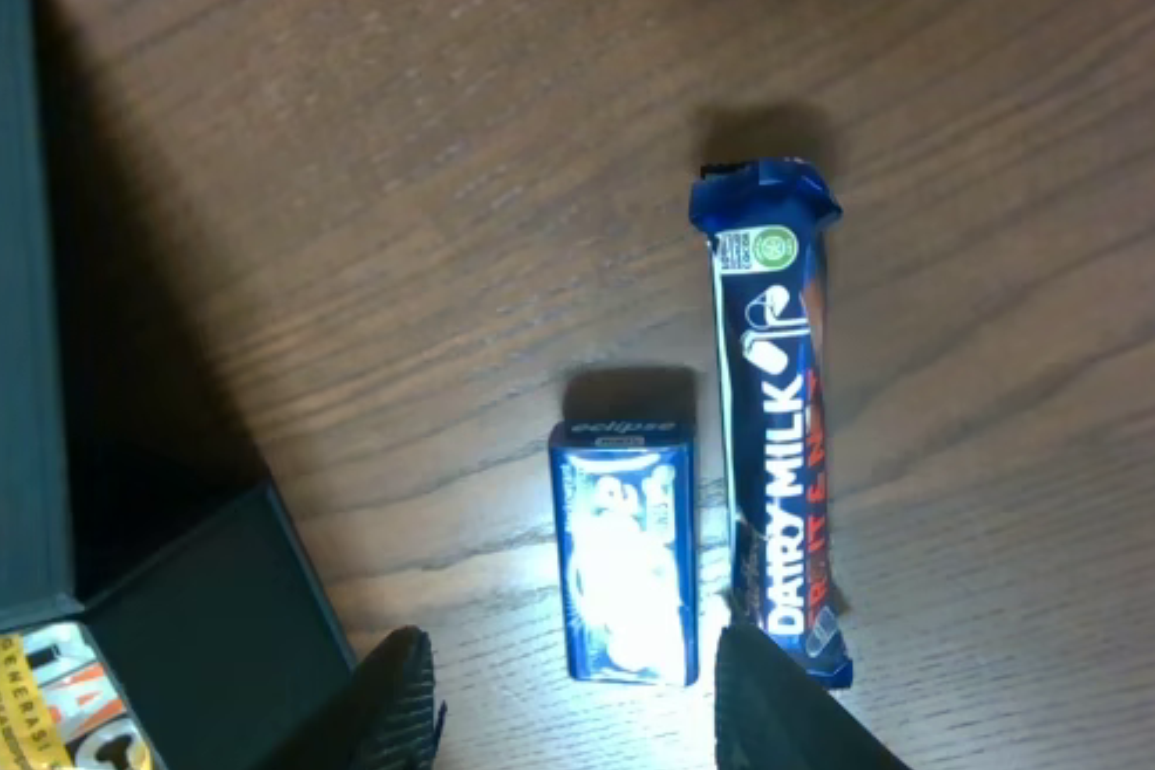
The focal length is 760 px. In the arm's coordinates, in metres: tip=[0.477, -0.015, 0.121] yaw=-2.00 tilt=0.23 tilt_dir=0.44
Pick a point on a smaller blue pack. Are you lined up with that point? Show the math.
Smaller blue pack: pixel (622, 459)
Spot straight below the gripper: (645, 403)
Gap right in the image ≈ -0.004 m
Gap up in the image ≈ -0.010 m
Image right, in the arm's axes = (cos(yaw), sin(yaw)) = (cos(-2.00), sin(-2.00)) = (-0.416, -0.909)
Image up, in the arm's axes = (-sin(yaw), cos(yaw)) = (0.909, -0.416)
Move = gap right · image right + gap up · image up = -0.004 · (-0.416, -0.909) + (-0.010) · (0.909, -0.416) = (-0.007, 0.008) m
New position = tip + move = (0.477, -0.015) + (-0.007, 0.008) = (0.470, -0.007) m
Distance to move = √((-0.007)² + 0.008²) = 0.011 m
Lined up (within 0.02 m)? 0.011 < 0.02, so yes
